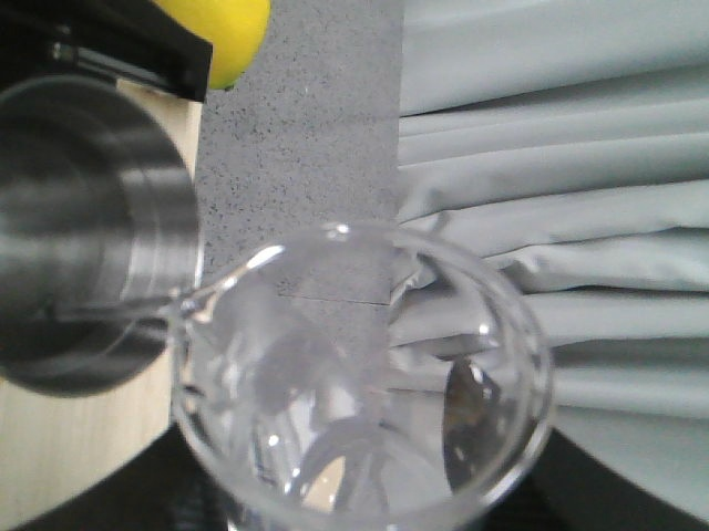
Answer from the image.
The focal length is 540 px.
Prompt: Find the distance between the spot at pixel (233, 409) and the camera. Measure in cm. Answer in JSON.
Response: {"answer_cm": 9}

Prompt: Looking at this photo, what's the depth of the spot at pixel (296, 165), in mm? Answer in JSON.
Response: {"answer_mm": 389}

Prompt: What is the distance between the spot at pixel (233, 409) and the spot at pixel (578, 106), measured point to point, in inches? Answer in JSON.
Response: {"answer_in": 21}

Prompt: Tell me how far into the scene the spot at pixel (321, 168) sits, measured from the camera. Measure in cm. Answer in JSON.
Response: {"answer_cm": 42}

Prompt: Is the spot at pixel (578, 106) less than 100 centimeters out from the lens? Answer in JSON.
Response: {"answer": true}

